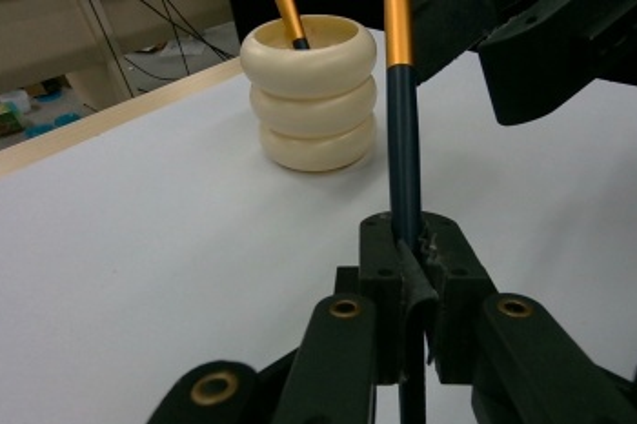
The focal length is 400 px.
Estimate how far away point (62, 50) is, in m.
1.297
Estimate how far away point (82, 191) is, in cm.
31.4
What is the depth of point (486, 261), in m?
0.260
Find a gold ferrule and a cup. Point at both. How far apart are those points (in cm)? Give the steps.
Gold ferrule: at (401, 42), depth ≈ 8.9 cm
Cup: at (312, 88), depth ≈ 26.9 cm
Difference in the image plane ≈ 6.9 cm
Depth difference = 26.9 − 8.9 = 18.0 cm
Distance = √(difference in the image plane² + depth difference²) = √(6.9² + 18.0²) = 19.3 cm
